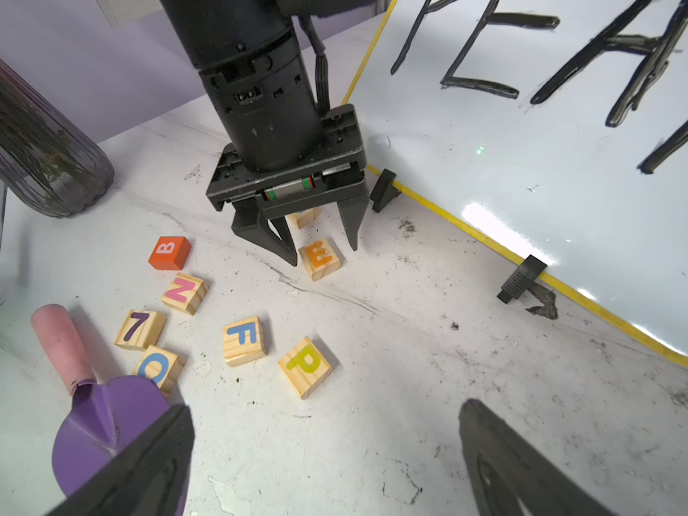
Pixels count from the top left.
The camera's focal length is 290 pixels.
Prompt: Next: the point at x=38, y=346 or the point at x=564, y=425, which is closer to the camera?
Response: The point at x=564, y=425.

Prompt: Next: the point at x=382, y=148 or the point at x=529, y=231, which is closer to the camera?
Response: The point at x=529, y=231.

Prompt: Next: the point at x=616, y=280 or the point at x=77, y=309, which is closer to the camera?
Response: The point at x=616, y=280.

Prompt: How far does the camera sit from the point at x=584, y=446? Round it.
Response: ~8 inches.

